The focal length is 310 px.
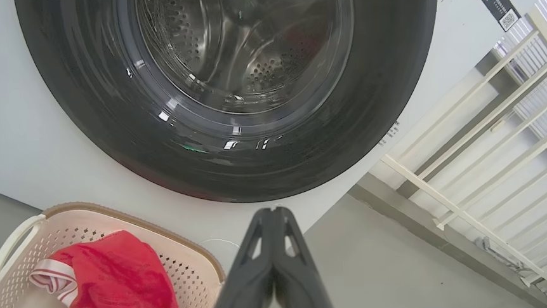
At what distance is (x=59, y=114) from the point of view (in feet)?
1.470

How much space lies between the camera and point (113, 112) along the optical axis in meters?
0.422

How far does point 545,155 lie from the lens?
159.7 cm

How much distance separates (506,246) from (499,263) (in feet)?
0.520

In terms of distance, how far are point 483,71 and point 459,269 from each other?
108.9 centimetres

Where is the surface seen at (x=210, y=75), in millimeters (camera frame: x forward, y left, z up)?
(481, 93, 116)

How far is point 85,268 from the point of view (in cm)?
40.6

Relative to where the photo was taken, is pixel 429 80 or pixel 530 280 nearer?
pixel 429 80

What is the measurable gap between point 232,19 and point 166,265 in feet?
1.363

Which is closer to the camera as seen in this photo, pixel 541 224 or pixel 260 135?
pixel 260 135

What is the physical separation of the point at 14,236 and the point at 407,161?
1.781m

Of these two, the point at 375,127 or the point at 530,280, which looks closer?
the point at 375,127

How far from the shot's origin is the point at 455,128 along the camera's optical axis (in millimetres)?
1655

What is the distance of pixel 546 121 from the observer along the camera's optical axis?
1510 millimetres

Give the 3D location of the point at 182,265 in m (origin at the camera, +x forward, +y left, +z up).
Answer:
(0.534, 0.160, -0.199)

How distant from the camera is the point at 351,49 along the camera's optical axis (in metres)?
0.412

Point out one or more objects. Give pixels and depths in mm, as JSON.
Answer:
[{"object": "door", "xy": [67, 68], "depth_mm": 387}, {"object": "white railing", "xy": [542, 151], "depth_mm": 1584}]

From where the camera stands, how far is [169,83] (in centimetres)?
47.3
